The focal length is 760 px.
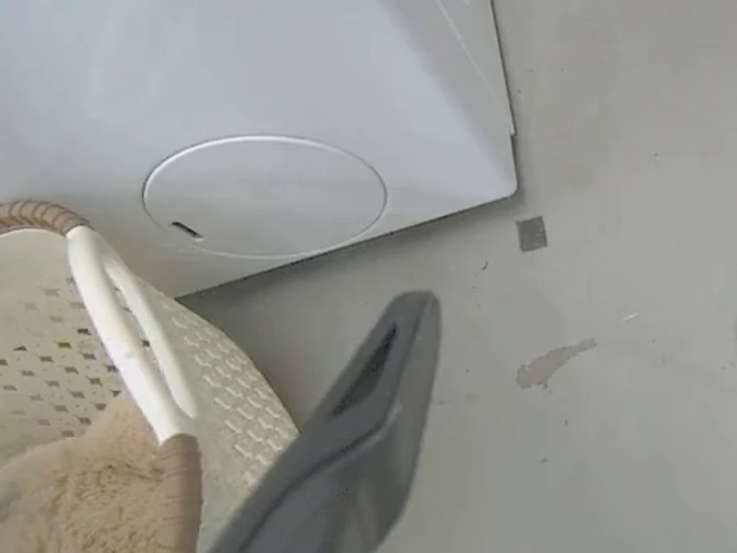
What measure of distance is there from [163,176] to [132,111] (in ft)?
0.146

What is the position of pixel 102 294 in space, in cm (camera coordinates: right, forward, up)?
(-9.5, 31.0, -0.6)

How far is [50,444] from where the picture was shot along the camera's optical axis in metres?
0.475

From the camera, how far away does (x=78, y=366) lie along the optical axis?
0.465m

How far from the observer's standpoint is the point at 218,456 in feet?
0.964

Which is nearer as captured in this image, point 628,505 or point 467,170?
point 628,505

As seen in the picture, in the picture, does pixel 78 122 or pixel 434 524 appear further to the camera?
pixel 434 524

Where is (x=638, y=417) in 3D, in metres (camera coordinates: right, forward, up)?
(0.131, 0.358, -0.070)

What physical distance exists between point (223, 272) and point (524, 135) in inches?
7.54

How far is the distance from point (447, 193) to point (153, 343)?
6.49 inches

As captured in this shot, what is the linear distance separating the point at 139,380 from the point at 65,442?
21.6cm

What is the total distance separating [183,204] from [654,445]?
0.840ft

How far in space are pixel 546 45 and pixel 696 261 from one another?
183mm

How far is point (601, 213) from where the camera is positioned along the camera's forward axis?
16.15 inches

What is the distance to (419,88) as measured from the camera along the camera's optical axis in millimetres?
326

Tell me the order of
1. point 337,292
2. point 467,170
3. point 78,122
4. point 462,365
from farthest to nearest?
1. point 337,292
2. point 462,365
3. point 467,170
4. point 78,122

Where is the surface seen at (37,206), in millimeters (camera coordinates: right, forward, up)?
(-140, 371, 31)

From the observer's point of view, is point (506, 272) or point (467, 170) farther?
point (506, 272)

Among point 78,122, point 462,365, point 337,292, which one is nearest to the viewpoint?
point 78,122

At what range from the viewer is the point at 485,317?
0.420 metres

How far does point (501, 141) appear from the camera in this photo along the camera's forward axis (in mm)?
390

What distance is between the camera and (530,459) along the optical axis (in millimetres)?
377

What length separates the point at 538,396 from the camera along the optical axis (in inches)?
15.28
